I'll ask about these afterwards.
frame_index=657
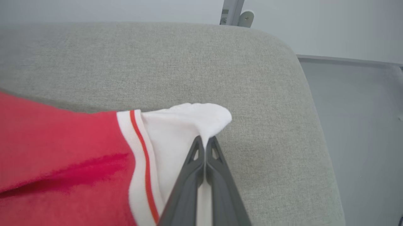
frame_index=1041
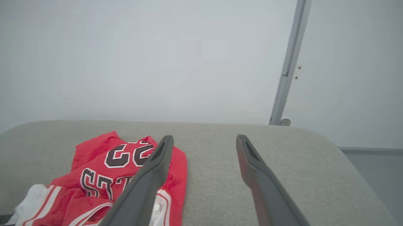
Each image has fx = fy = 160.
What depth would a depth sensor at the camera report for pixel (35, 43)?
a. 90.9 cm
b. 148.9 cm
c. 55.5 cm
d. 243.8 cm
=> c
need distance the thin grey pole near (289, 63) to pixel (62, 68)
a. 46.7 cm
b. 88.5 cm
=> b
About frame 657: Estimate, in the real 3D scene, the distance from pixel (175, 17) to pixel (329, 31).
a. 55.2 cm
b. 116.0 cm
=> a
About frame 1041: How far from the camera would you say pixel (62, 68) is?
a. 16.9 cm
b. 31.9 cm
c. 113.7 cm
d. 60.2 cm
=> d
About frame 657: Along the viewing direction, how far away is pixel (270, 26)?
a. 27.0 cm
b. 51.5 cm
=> b
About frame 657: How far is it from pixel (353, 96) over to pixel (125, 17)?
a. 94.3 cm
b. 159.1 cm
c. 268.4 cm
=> a
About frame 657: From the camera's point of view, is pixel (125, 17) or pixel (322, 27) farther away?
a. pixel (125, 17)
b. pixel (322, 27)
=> b
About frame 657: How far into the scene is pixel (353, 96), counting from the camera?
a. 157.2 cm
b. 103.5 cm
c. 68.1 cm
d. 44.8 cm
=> c
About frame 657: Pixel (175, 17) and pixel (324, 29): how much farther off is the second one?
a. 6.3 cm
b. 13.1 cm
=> b
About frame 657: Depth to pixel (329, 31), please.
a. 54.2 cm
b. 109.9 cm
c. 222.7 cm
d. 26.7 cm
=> a
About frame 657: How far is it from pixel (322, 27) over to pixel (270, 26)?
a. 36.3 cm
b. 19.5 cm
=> b
